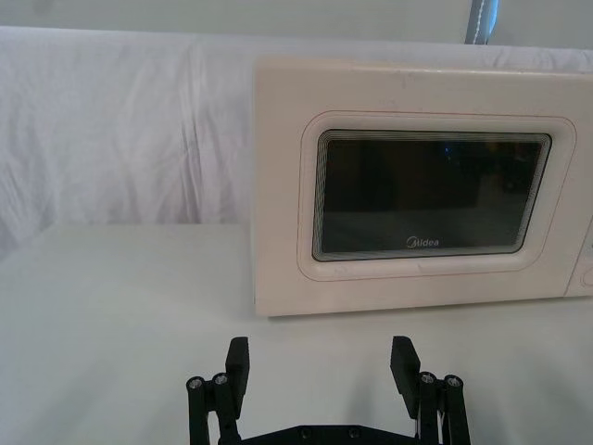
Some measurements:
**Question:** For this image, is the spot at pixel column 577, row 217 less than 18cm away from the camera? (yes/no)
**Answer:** No.

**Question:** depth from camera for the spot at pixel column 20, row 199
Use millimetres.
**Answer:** 660mm.

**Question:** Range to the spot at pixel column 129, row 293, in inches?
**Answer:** 17.3in.

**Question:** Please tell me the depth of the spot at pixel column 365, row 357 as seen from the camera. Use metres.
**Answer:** 0.349m.

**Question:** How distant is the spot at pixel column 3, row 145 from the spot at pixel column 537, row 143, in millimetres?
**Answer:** 790mm.

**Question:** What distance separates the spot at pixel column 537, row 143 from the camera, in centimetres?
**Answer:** 34.8cm.

